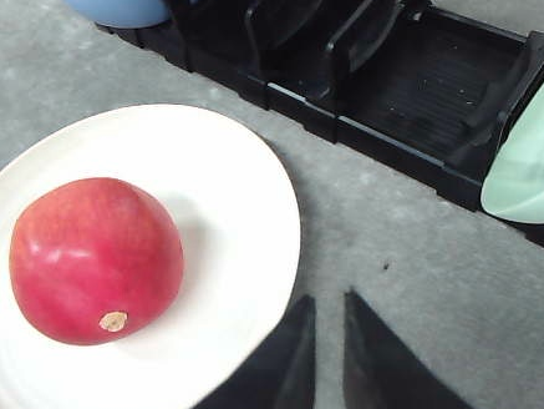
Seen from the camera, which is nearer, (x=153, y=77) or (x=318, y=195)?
(x=318, y=195)

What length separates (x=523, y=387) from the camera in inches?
9.82

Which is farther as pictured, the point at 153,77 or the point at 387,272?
the point at 153,77

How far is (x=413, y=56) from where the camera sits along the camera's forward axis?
35.0cm

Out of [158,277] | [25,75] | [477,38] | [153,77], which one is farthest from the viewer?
[25,75]

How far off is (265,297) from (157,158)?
0.122m

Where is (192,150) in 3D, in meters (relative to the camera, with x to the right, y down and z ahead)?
(-0.048, -0.033, 0.349)

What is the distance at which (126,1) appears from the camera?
33.0 cm

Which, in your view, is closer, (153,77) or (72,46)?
(153,77)

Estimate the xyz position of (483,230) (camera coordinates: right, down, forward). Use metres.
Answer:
(0.112, 0.014, 0.290)

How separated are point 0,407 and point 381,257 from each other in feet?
0.663

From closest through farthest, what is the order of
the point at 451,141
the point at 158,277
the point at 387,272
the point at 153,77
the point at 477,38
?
the point at 158,277 → the point at 387,272 → the point at 451,141 → the point at 477,38 → the point at 153,77

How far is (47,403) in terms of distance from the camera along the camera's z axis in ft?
0.967

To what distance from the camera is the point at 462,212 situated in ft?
0.977

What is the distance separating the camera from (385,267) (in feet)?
0.963

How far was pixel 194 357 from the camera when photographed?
0.951 feet

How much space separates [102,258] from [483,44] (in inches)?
9.99

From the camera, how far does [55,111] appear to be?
1.329 feet

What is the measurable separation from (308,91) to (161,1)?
0.343 ft

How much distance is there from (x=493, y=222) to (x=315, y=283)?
10.0 centimetres

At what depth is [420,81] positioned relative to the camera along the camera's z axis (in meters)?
0.340

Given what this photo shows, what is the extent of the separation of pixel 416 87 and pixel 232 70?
0.117 metres

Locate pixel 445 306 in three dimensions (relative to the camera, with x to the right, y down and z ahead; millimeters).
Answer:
(86, 51, 276)
